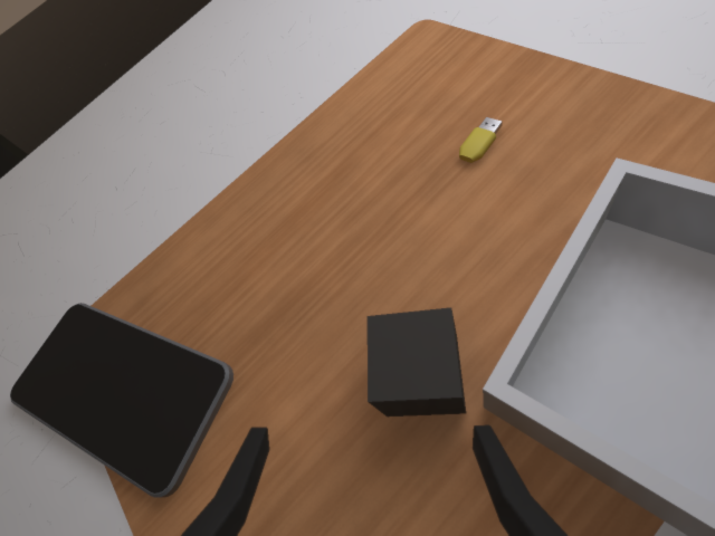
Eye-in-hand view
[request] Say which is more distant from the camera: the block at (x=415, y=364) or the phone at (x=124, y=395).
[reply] The phone.
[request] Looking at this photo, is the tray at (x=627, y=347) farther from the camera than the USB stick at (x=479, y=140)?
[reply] No.
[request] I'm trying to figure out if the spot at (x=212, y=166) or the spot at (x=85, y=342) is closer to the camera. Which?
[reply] The spot at (x=85, y=342).
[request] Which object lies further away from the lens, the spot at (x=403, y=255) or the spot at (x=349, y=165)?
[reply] The spot at (x=349, y=165).
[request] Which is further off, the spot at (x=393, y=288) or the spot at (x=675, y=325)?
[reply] The spot at (x=393, y=288).
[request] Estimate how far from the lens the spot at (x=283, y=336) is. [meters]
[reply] 0.247 m.
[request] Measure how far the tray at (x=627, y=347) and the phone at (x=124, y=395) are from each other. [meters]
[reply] 0.282 m.
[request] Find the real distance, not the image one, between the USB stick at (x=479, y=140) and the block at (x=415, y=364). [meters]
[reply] 0.169 m.
